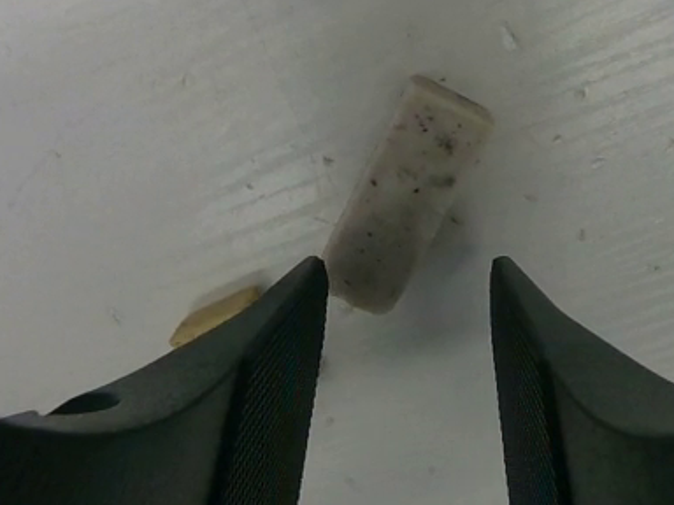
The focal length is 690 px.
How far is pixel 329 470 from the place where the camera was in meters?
0.201

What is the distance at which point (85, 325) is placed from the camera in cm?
19.2

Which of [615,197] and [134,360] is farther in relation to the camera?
[134,360]

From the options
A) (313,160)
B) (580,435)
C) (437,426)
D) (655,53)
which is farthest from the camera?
(437,426)

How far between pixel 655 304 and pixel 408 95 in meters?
0.081

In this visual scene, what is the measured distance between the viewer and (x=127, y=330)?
19.0 cm

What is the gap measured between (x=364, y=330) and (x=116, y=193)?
0.069 metres

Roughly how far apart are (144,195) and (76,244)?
0.94 inches

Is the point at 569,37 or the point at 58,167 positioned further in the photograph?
the point at 58,167

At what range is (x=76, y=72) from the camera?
0.160 metres

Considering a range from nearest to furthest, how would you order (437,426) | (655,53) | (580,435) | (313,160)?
(580,435)
(655,53)
(313,160)
(437,426)

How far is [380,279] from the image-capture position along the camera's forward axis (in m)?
0.158

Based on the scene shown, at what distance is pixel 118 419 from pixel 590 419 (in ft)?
0.152

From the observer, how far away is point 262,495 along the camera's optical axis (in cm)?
10.2

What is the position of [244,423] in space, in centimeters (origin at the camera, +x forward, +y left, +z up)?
(9.2, 1.1, -2.2)

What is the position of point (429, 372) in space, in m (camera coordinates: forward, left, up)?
(0.180, -0.024, -0.031)

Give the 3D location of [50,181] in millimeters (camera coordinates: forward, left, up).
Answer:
(174, 68, 17)

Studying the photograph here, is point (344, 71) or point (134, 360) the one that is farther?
point (134, 360)

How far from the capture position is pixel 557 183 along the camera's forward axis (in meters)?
0.151

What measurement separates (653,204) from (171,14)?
0.116 metres

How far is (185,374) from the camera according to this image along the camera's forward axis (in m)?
0.090

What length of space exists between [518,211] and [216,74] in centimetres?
7.5

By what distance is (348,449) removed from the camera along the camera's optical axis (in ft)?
0.645
